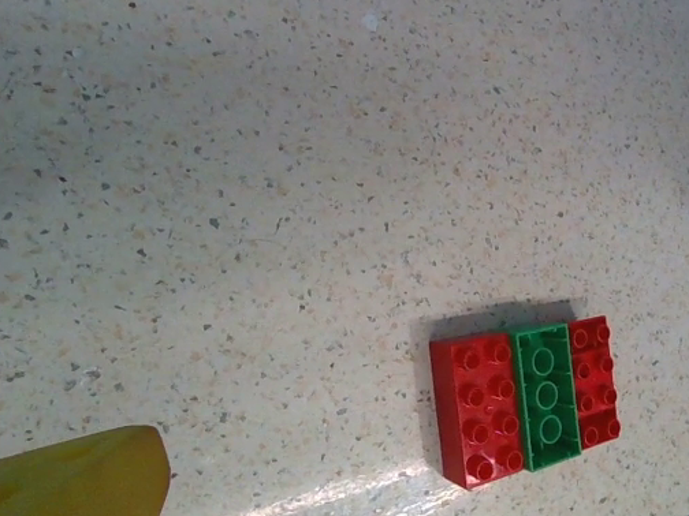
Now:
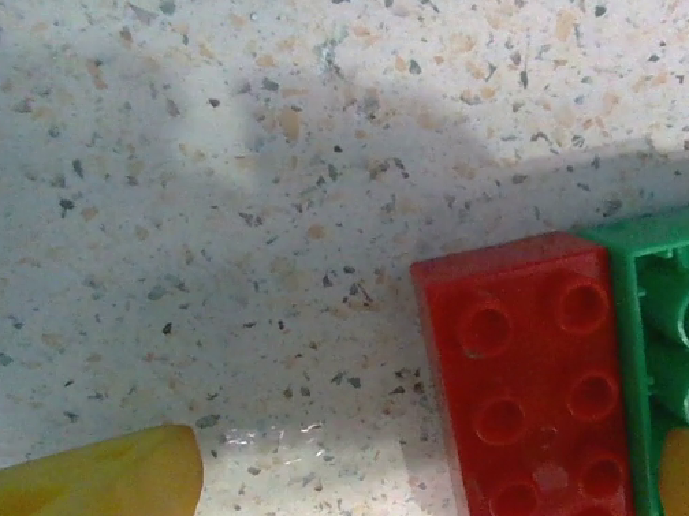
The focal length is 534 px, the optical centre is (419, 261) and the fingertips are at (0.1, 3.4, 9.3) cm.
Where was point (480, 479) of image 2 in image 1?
[468, 423]
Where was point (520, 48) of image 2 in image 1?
[470, 259]
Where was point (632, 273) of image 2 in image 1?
[517, 342]
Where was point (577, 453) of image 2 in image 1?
[501, 414]
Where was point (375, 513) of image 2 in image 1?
[407, 464]
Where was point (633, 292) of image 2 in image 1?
[518, 349]
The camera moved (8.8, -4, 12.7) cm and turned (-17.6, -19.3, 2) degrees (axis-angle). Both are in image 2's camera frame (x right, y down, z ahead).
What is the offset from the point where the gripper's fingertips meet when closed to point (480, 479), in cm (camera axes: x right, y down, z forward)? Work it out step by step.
Match in image 1: (468, 423)
Lens distortion: small
Corrected for the turn = (468, 423) rotated by (17.6, 19.3, -2) degrees = (660, 254)
Parallax in y = 254 − 479 = -225 px
Pixels from centre = 254 − 261 = -7 px
Depth = (focal length × move down − pixels from centre × move ahead) ÷ parallax = (534 × (-4) − (-7) × 12.7) ÷ (-225) = (-2136 − (-88.9)) ÷ (-225) = -2047.1 ÷ (-225) = 9.1 cm
Right of the camera = (x − centre x) × depth ÷ focal length = (480 − 419) × 9.1 ÷ 534 = 1.0 cm
Down from the camera = (y − centre y) × depth ÷ focal length = (479 − 261) × 9.1 ÷ 534 = 3.7 cm
Offset = (right, down, depth) − fingertips = (1.0, 3.7, 9.1) − (0.1, 3.4, 9.3) = (0.9, 0.3, -0.2) cm
Is that point where the fingertips would close? yes
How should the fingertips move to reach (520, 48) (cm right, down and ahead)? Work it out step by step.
Match in image 1: (470, 259)
Lens distortion: small
Corrected for the turn = (470, 259) rotated by (17.6, 19.3, -2) degrees = (672, 73)
Parallax in x = 672 − 520 = 152 px
Pixels from centre = 672 − 419 = 253 px
Depth = (focal length × move right − pixels from centre × move ahead) ÷ parallax = (534 × 8.8 − 253 × 12.7) ÷ 152 = (4699.2 − 3213.1) ÷ 152 = 1486.1 ÷ 152 = 9.8 cm
Right of the camera = (x − centre x) × depth ÷ focal length = (520 − 419) × 9.8 ÷ 534 = 1.9 cm
Down from the camera = (y − centre y) × depth ÷ focal length = (48 − 261) × 9.8 ÷ 534 = -3.9 cm
Offset = (right, down, depth) − fingertips = (1.9, -3.9, 9.8) − (0.1, 3.4, 9.3) = (1.8, -7.3, 0.5) cm
Is that point where the fingertips would close? no
